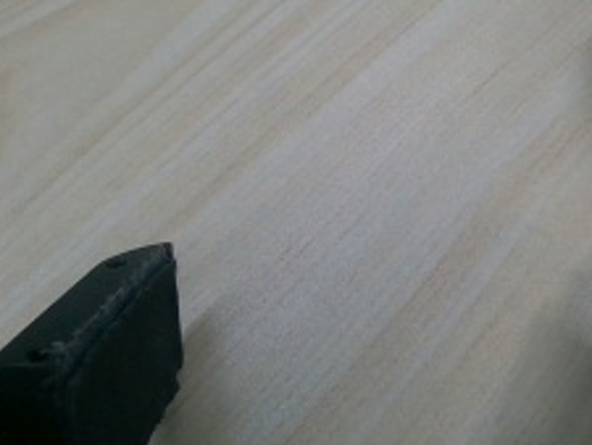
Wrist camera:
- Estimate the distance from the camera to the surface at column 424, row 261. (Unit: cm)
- 11.2 centimeters
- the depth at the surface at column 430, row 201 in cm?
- 11.8 centimeters
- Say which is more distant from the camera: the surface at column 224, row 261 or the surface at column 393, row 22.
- the surface at column 393, row 22
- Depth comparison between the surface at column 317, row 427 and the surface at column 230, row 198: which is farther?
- the surface at column 230, row 198
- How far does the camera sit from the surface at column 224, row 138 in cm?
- 13.1 centimeters
